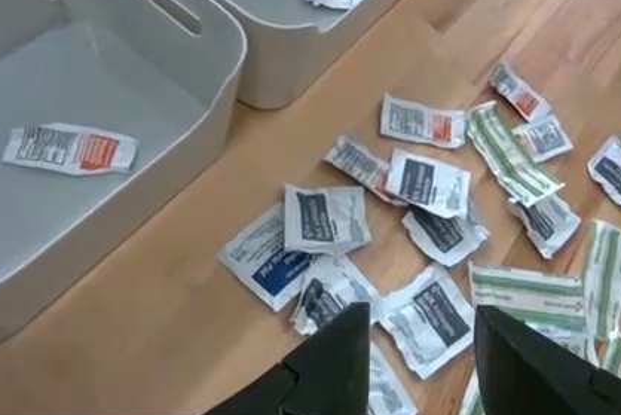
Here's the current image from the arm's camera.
### Looking through the back of a transparency of this image, is the packet located at x=77, y=150 on the right or left of the narrow pale green-white strip sachet located at x=523, y=179?
right

### If the image were rotated by four quarter turns, would the narrow pale green-white strip sachet located at x=523, y=179 sit on the right or left?
right

### Turn this picture upside down. Is the white sachet located at x=326, y=211 then on the right or left of the packet located at x=77, y=150?
left

